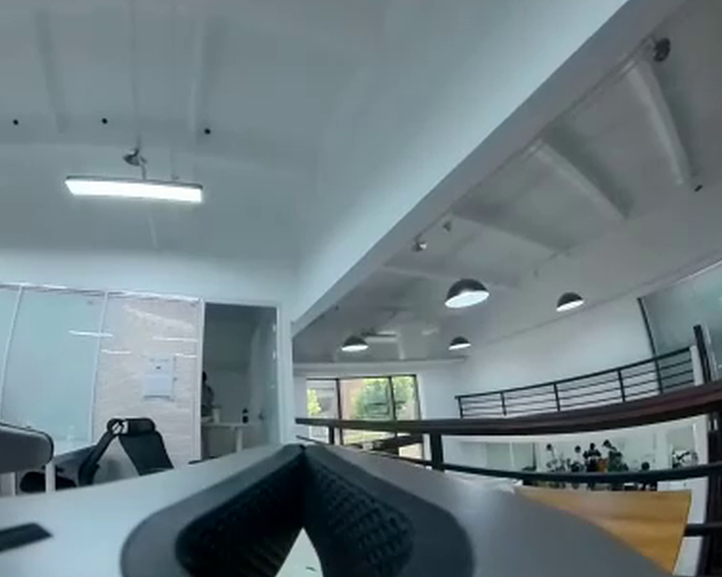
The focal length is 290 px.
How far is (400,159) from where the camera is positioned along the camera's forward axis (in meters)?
1.82

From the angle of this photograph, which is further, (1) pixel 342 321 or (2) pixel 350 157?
(1) pixel 342 321

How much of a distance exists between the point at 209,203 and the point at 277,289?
4.727ft

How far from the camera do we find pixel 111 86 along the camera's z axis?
170.8cm

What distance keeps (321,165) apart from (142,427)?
3.30 meters

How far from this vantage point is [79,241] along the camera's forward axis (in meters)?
2.49

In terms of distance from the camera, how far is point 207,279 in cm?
312.6

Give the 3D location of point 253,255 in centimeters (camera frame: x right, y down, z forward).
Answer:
(-138.0, -44.6, 351.9)

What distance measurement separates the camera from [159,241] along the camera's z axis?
2.99 meters

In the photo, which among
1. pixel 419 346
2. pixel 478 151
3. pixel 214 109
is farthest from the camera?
pixel 419 346

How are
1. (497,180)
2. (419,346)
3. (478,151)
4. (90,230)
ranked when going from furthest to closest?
(419,346), (497,180), (90,230), (478,151)

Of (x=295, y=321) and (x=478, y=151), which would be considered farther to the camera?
(x=295, y=321)

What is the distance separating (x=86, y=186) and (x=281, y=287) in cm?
240.8

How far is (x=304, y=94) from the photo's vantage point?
240.7 centimetres

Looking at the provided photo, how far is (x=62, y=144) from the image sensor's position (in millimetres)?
1901

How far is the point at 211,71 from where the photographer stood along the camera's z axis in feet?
6.50

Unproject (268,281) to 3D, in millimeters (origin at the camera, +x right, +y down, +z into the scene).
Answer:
(-1162, -92, 3492)

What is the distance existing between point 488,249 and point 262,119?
4594 mm

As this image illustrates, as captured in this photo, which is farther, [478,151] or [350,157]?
[350,157]

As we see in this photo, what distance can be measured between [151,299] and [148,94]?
2165 mm

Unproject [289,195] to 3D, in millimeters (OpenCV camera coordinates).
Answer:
(-878, -1184, 3474)

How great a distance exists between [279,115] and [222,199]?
1.35 m

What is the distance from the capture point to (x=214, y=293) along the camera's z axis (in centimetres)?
311.6
